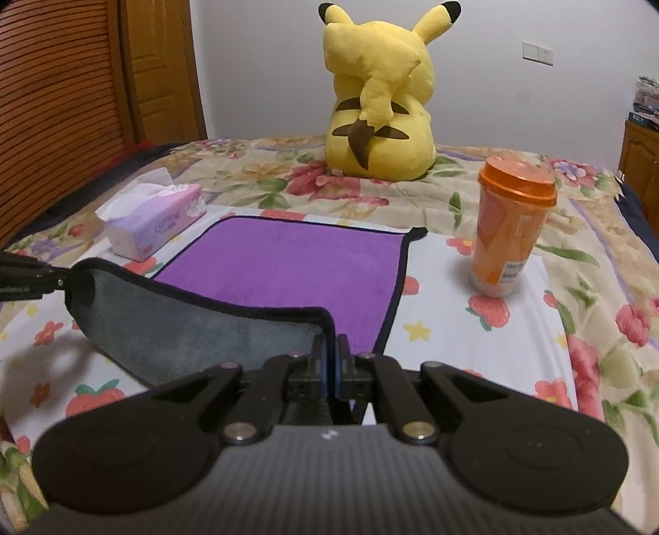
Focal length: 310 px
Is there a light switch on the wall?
Yes, there is.
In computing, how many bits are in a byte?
Eight bits.
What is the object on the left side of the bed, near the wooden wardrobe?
It's a pack of tissues with a tissue sticking out of the top.
Along the viewing direction, how far away is point (199,66)?
about 151.6 cm
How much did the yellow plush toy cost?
I can't tell its price from the photo.
what is distance of point (439,49) to the camera
about 112.4 cm
Depth ordering question: point (224,268) in front of the orange cup seen at (510,234) relative to the camera?
nope
